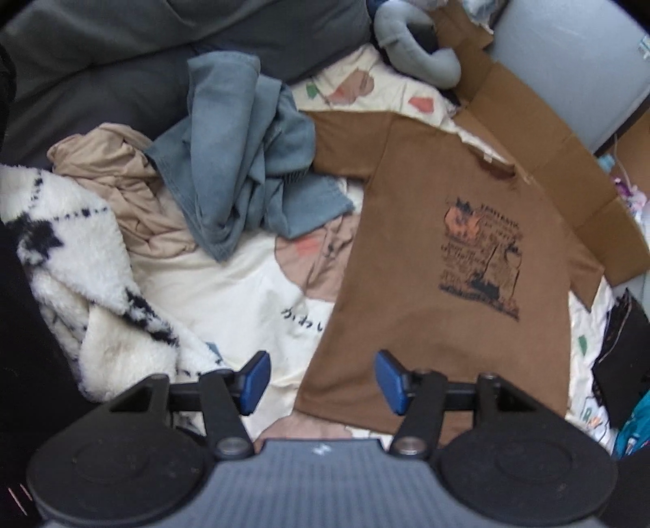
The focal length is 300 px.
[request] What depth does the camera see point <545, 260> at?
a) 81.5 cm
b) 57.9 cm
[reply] b
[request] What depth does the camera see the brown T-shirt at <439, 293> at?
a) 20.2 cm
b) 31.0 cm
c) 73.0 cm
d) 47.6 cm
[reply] d
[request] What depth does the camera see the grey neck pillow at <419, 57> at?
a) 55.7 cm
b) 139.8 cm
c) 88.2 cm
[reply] a
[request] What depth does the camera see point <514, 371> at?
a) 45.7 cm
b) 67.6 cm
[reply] a
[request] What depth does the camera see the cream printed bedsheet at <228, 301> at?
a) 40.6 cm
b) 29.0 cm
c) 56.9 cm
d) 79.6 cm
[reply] a
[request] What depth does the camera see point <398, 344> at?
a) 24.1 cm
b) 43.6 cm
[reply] b
